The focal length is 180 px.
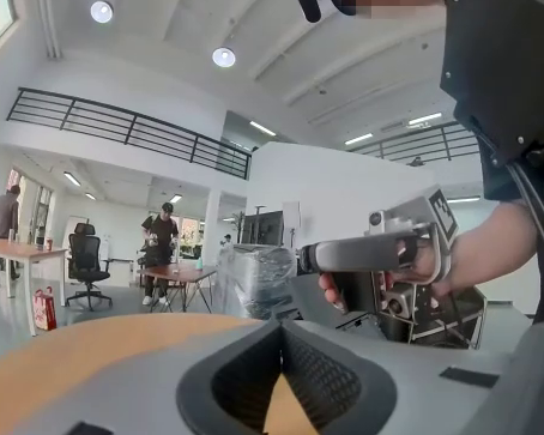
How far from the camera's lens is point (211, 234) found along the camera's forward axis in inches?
239.14

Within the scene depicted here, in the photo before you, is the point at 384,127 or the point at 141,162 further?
the point at 384,127

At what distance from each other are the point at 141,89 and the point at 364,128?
33.914ft

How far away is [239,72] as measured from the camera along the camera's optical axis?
648.1 cm

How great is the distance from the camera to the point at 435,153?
4049 mm

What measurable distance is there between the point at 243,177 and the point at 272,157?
5.436ft

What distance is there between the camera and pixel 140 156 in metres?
4.596

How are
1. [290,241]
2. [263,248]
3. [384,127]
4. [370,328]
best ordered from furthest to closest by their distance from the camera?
[384,127], [290,241], [263,248], [370,328]

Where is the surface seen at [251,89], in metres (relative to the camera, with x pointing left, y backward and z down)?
(0.954, -6.995, -5.619)

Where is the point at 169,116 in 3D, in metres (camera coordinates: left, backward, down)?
(3.465, -5.258, -3.413)

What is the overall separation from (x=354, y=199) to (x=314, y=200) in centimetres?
103.3

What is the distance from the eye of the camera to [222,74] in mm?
6106

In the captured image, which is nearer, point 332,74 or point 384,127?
point 332,74

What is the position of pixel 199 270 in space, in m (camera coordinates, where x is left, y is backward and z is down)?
(1.171, -2.730, 0.841)

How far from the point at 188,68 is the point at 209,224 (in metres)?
5.887

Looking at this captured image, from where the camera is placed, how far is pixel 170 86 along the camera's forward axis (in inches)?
203.47

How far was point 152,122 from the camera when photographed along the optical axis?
4899 millimetres

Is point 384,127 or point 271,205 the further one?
point 384,127

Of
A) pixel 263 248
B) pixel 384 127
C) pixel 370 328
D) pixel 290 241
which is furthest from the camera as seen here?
pixel 384 127

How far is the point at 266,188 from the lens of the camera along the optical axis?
19.306ft

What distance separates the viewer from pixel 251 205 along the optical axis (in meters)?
6.422

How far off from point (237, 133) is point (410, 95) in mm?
8738

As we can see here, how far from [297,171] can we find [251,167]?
2574 mm
